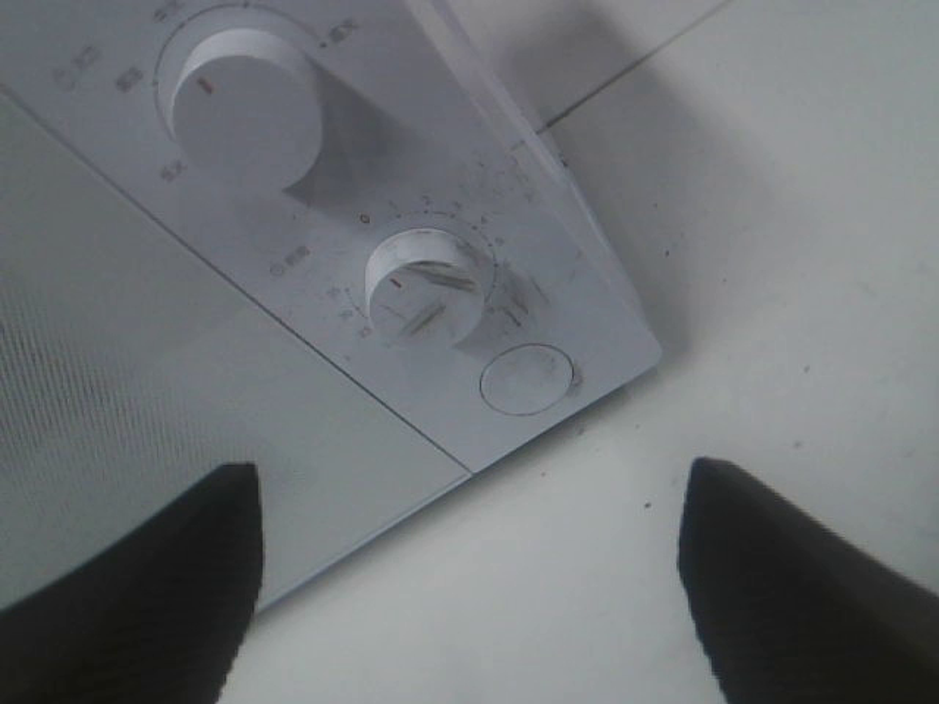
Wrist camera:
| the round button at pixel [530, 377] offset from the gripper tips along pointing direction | 14.4 cm |
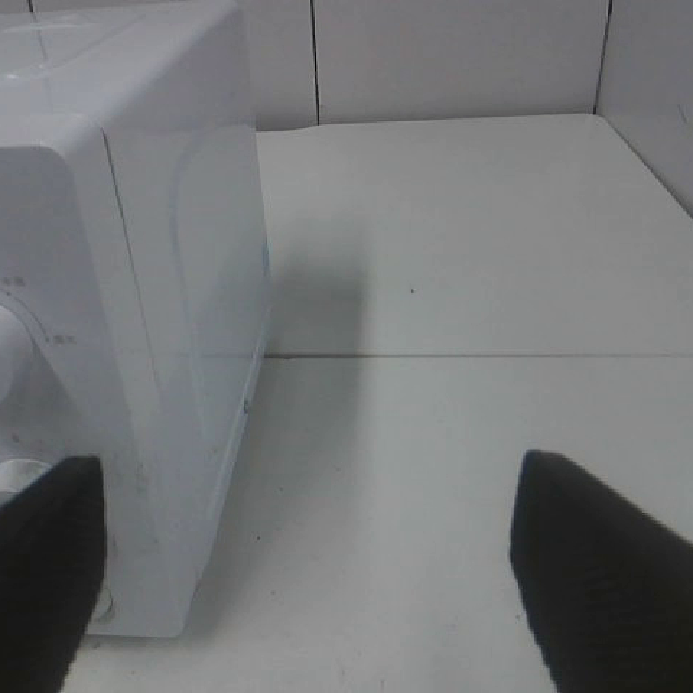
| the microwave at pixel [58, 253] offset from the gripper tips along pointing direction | 12.4 cm |
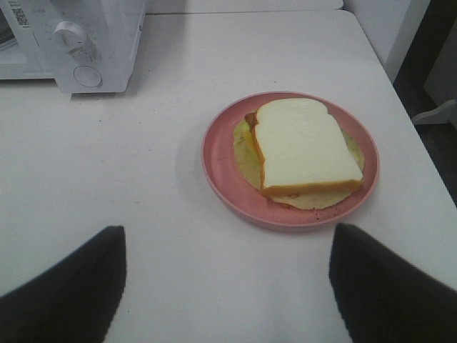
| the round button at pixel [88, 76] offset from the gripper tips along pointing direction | 40.1 cm |
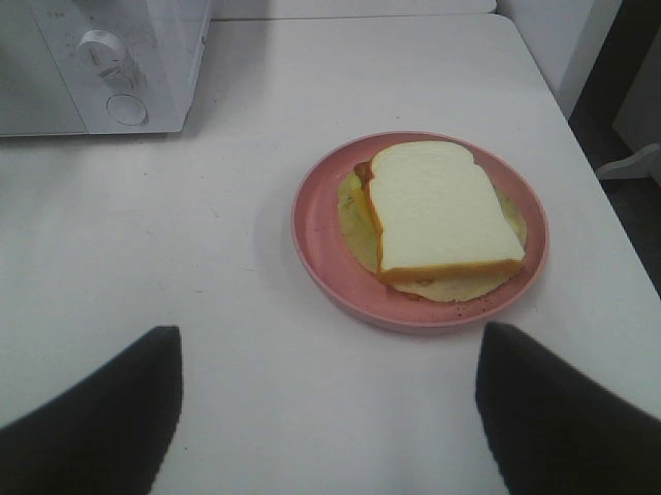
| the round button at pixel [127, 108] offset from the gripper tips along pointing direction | 40.0 cm |
